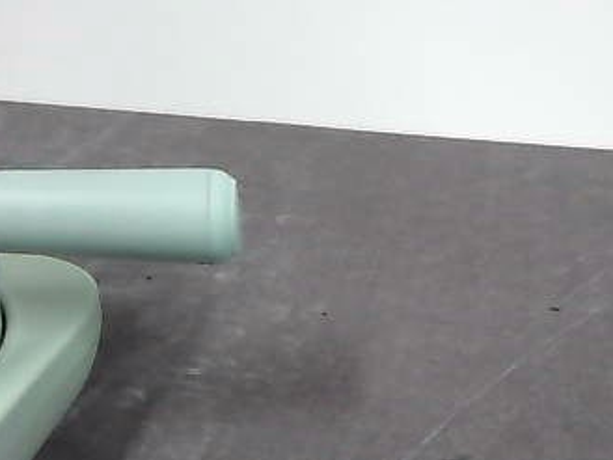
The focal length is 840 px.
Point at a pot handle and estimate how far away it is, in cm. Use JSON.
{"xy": [151, 215], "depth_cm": 26.5}
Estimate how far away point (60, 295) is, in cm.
33.2
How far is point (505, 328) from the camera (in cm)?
44.5
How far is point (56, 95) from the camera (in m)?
0.729
